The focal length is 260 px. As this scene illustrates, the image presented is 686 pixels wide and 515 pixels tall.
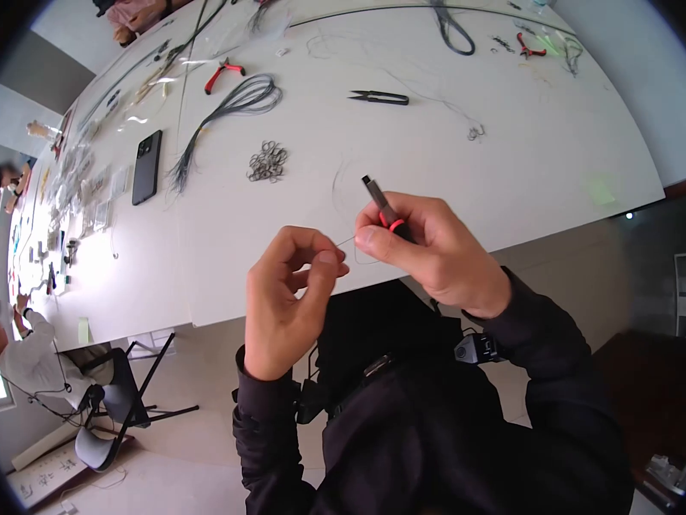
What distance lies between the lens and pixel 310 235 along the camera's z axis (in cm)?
21.1

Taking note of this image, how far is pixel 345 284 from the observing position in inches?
13.85

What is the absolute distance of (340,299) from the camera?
0.505 m

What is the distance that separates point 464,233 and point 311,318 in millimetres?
129

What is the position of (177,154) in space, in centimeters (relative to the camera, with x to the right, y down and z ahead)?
(-32.4, -20.6, 41.2)

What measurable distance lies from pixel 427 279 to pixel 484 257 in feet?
0.166

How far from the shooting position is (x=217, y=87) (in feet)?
1.376

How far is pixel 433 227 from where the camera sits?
18.3cm

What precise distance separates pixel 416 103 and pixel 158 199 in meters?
0.497

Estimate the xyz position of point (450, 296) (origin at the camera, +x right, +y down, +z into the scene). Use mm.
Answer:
(75, 27, 172)

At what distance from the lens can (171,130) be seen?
42.7cm

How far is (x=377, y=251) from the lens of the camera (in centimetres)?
18.6

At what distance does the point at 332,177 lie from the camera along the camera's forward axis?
367mm

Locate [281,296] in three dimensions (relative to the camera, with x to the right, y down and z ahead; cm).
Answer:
(-4.7, 2.9, 19.4)

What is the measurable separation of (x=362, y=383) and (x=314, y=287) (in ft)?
1.024

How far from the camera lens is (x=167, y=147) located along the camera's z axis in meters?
0.422
